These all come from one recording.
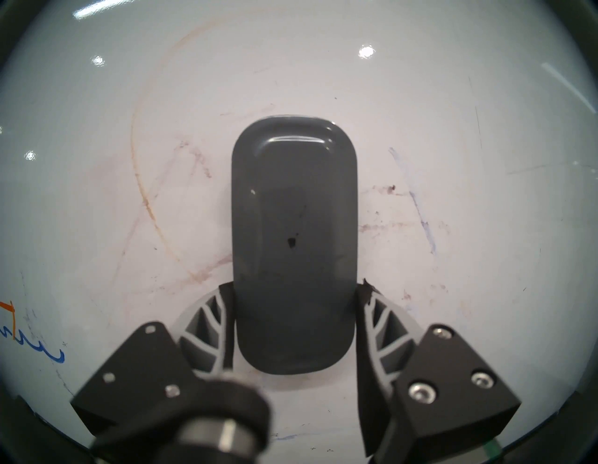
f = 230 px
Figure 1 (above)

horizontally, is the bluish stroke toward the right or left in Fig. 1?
Right.
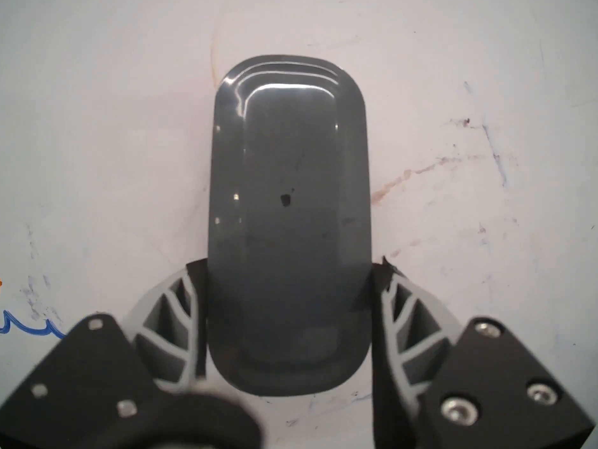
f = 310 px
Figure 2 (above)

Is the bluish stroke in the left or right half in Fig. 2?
Left.
